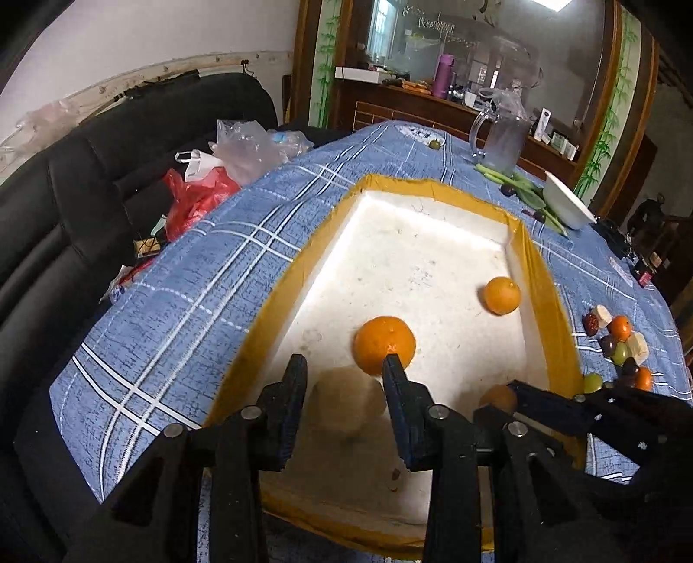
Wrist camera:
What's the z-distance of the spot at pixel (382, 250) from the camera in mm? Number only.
231
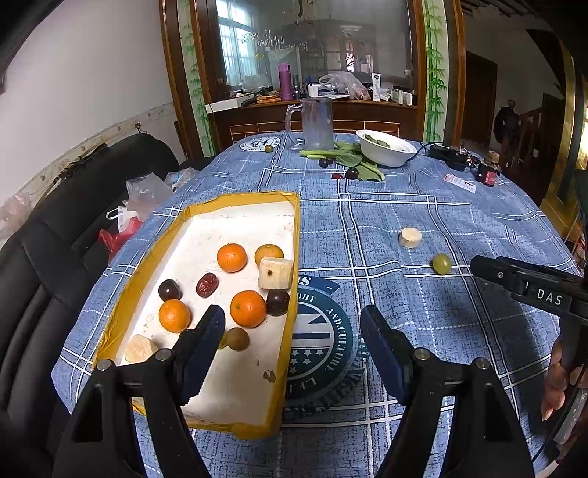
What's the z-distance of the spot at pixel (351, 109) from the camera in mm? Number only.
972
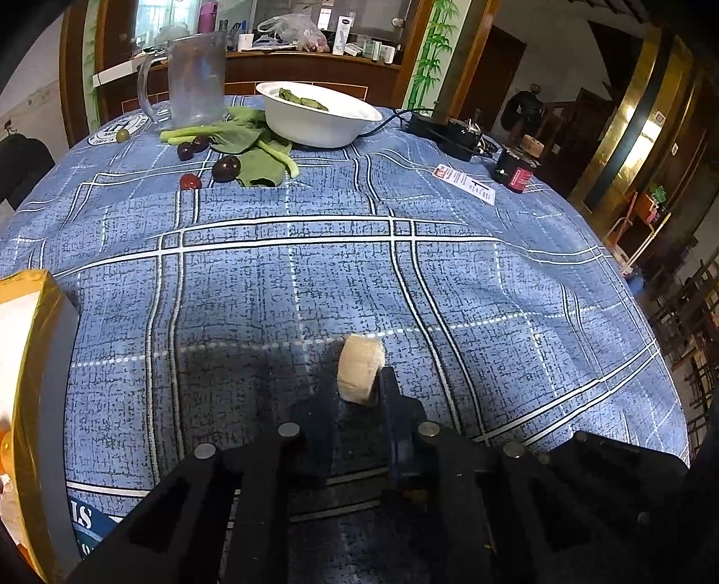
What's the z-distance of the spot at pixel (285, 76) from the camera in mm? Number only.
703
